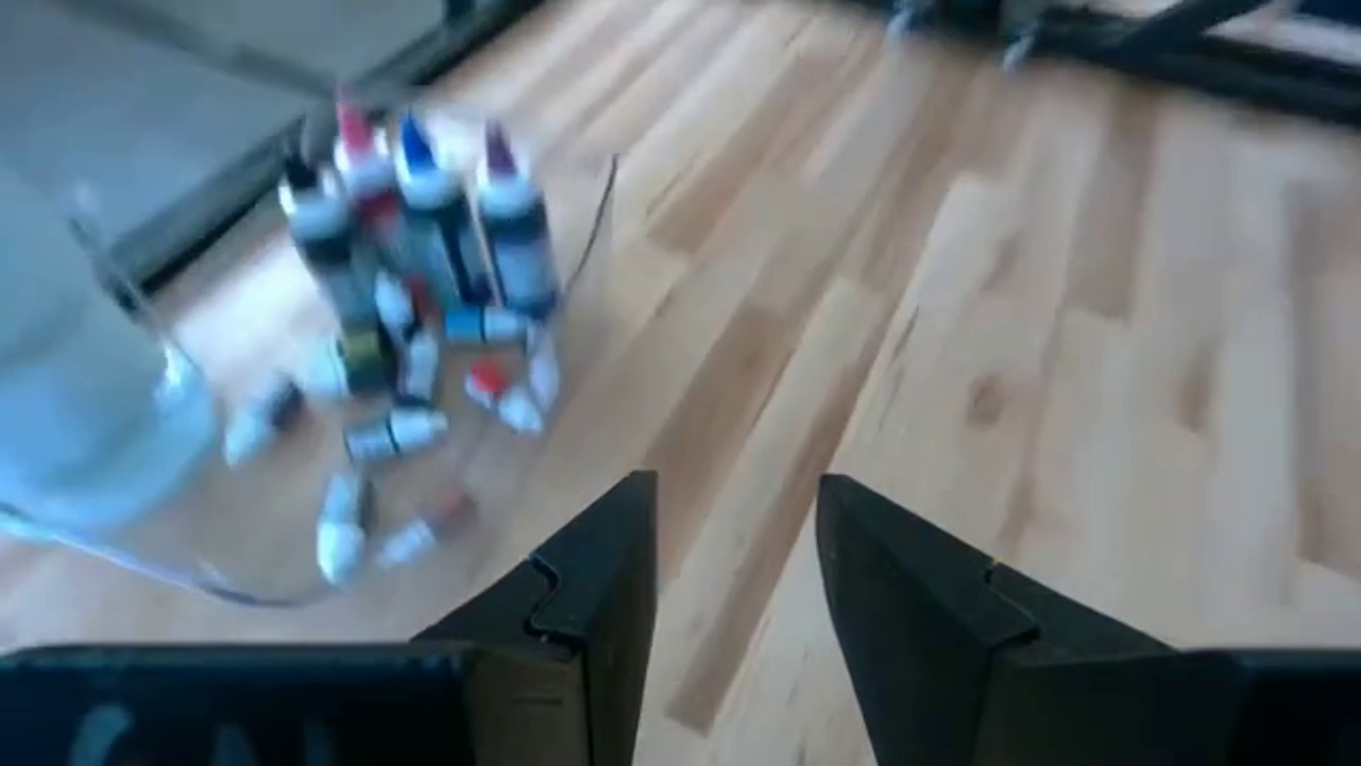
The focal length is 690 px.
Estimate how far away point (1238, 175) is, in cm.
53.3
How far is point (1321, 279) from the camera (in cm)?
46.6
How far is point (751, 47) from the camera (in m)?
0.612
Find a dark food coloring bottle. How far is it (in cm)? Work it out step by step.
Pixel: (513, 211)
Endpoints: (483, 230), (545, 215)
Size in pixels = √((545 − 483)² + (230 − 215)²) = 64 px
Physical size ≈ 3.2 cm
Depth = focal length × physical size / size in pixels = 690 × 3.2 / 64 = 34.5 cm
